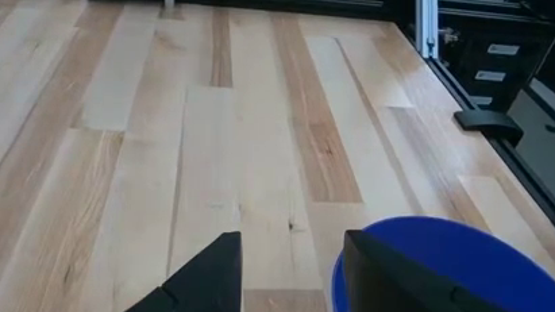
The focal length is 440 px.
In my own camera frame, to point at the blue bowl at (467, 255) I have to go down.
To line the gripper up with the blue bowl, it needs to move 0.108 m to the right.
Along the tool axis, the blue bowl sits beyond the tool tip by 0.119 m.
